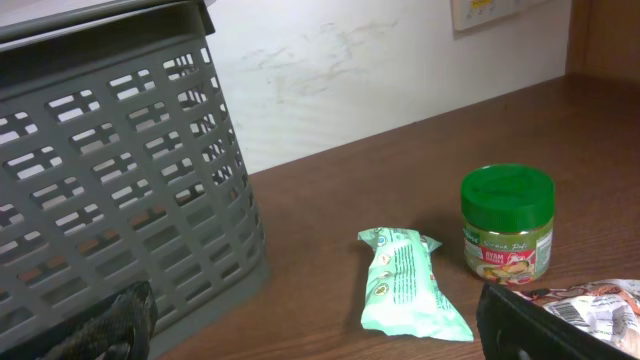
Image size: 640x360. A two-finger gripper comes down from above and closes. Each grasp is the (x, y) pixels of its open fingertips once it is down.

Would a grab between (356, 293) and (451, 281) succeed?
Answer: Yes

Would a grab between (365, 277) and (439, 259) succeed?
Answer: Yes

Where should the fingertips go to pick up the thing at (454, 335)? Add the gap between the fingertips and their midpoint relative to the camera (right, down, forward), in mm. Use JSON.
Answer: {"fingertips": [[360, 291], [446, 280]], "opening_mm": 76, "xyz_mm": [76, 95, 290]}

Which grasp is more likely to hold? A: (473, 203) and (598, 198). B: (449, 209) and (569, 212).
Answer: B

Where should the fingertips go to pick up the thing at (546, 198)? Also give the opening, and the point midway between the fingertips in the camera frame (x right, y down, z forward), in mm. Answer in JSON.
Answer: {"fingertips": [[449, 212], [570, 216]], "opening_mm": 88, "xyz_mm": [157, 29, 269]}

